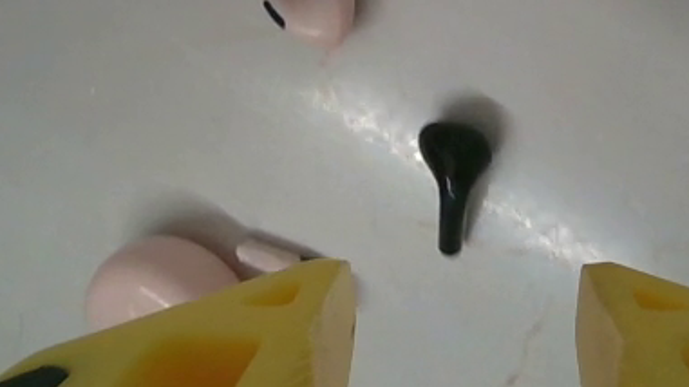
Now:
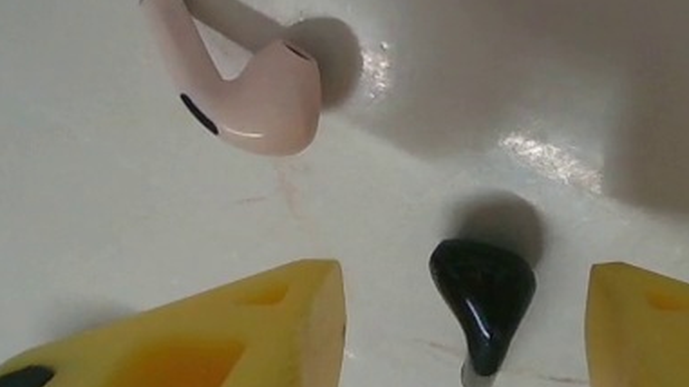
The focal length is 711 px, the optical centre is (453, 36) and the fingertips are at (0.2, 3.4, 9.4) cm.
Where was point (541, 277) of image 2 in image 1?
[499, 152]
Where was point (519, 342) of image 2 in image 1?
[482, 213]
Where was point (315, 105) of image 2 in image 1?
[349, 17]
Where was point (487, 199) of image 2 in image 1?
[464, 92]
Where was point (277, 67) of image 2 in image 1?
out of view
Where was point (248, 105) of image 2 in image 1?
[306, 12]
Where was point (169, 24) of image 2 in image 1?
out of view
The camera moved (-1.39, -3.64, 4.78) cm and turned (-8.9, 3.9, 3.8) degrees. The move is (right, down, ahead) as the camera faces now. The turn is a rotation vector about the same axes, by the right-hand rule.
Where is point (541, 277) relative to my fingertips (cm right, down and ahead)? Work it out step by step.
In image 1: (499, 152)
Lens distortion: small
Corrected for the turn = (499, 152) rotated by (8.9, -3.9, -3.8) degrees = (454, 39)
Parallax in y = 39 − 277 = -238 px
Pixels from centre = 39 − 36 = 3 px
Depth = (focal length × move down − pixels from centre × move ahead) ÷ parallax = (711 × (-3.64) − 3 × 4.78) ÷ (-238) = (-2588.04 − 14.34) ÷ (-238) = -2602.38 ÷ (-238) = 10.9 cm
Right of the camera = (x − centre x) × depth ÷ focal length = (541 − 453) × 10.9 ÷ 711 = 1.3 cm
Down from the camera = (y − centre y) × depth ÷ focal length = (277 − 36) × 10.9 ÷ 711 = 3.7 cm
Offset = (right, down, depth) − fingertips = (1.3, 3.7, 10.9) − (0.2, 3.4, 9.4) = (1.1, 0.3, 1.5) cm
Is that point where the fingertips would close? maybe
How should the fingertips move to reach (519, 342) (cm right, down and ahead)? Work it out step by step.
In image 1: (482, 213)
Lens distortion: small
Corrected for the turn = (482, 213) rotated by (8.9, -3.9, -3.8) degrees = (441, 98)
Parallax in y = 98 − 342 = -244 px
Pixels from centre = 98 − 36 = 62 px
Depth = (focal length × move down − pixels from centre × move ahead) ÷ parallax = (711 × (-3.64) − 62 × 4.78) ÷ (-244) = (-2588.04 − 296.36) ÷ (-244) = -2884.4 ÷ (-244) = 11.8 cm
Right of the camera = (x − centre x) × depth ÷ focal length = (519 − 453) × 11.8 ÷ 711 = 1.1 cm
Down from the camera = (y − centre y) × depth ÷ focal length = (342 − 36) × 11.8 ÷ 711 = 5.1 cm
Offset = (right, down, depth) − fingertips = (1.1, 5.1, 11.8) − (0.2, 3.4, 9.4) = (0.9, 1.7, 2.4) cm
Is that point where the fingertips would close? no
